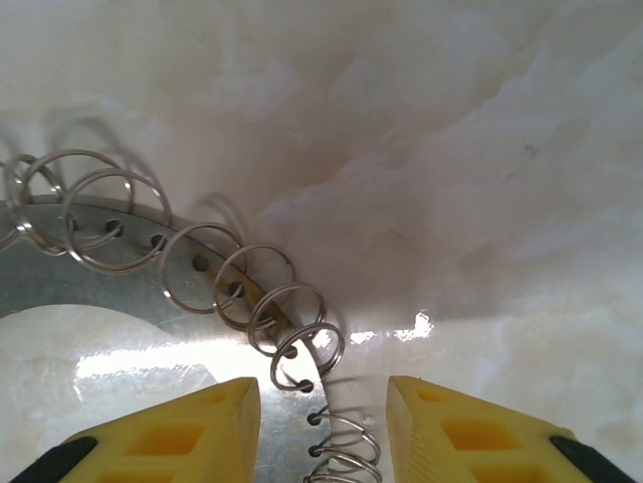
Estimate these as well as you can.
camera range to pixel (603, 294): 11 cm.
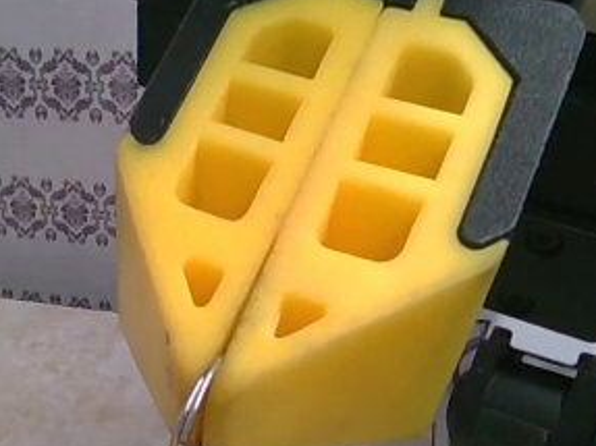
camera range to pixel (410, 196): 11 cm.
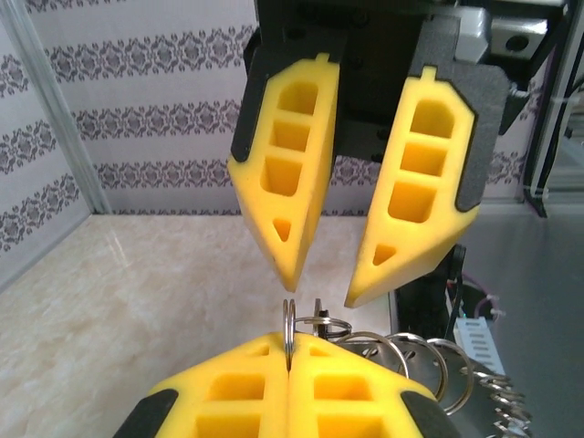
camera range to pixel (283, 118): 10 cm.
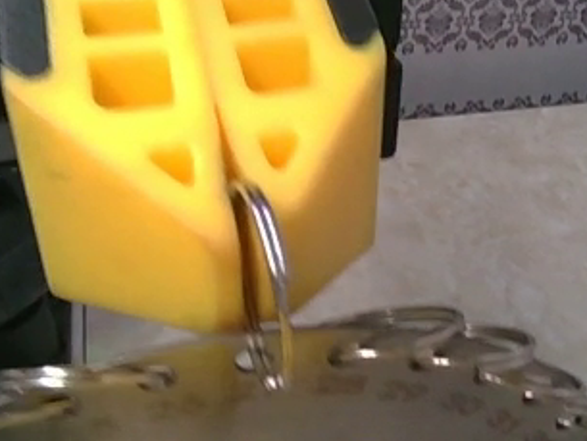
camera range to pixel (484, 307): 57 cm.
